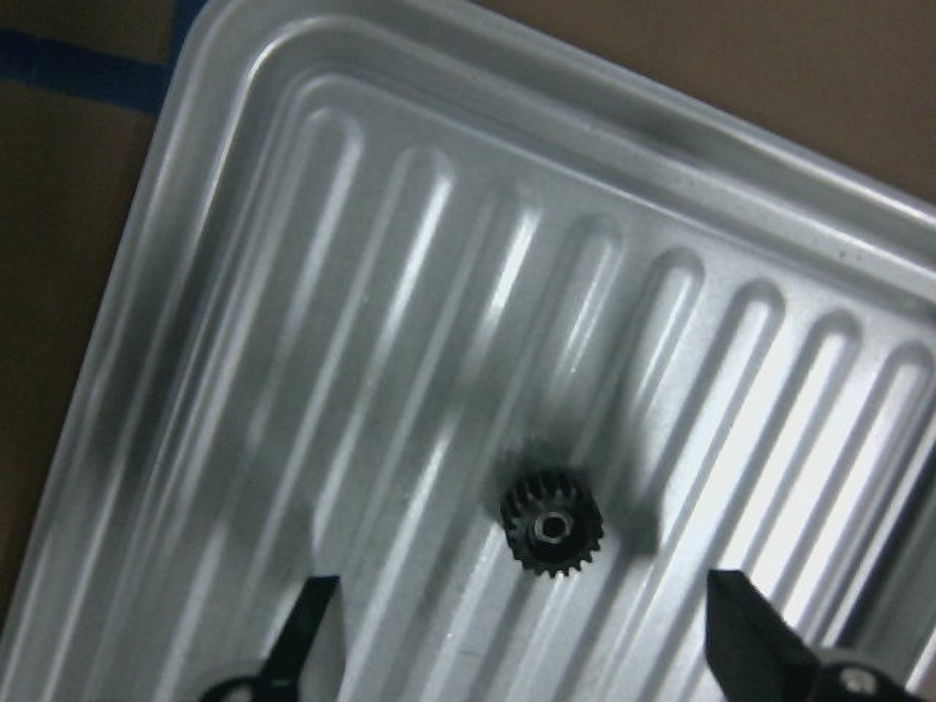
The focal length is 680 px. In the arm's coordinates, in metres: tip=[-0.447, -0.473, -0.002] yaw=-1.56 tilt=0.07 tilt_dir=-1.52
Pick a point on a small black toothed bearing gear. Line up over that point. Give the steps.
Small black toothed bearing gear: pixel (550, 515)
Going straight down, the gripper lands at: (518, 588)
Gap right in the image ≈ 0.006 m
Gap up in the image ≈ 0.022 m
Image right, in the arm's axes = (cos(yaw), sin(yaw)) = (cos(-1.56), sin(-1.56)) = (0.011, -1.000)
Image up, in the arm's axes = (-sin(yaw), cos(yaw)) = (1.000, 0.011)
Move = gap right * image right + gap up * image up = 0.006 * (0.011, -1.000) + 0.022 * (1.000, 0.011) = (0.022, -0.006) m
New position = tip + move = (-0.447, -0.473) + (0.022, -0.006) = (-0.425, -0.479) m
Distance to move = sqrt(0.022^2 + (-0.006)^2) = 0.023 m
Lined up to begin with (within 0.02 m)? 0.023 >= 0.02, so no
